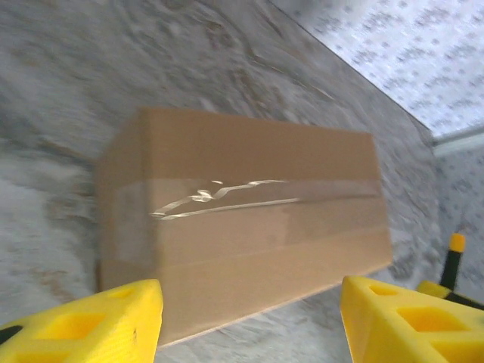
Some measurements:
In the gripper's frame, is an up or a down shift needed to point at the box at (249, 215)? Go down.
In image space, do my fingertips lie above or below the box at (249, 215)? In the picture, the fingertips are below the box at (249, 215).
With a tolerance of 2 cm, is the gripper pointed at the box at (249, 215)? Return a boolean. false
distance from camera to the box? 19.4 cm or so.
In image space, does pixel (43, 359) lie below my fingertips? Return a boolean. True.
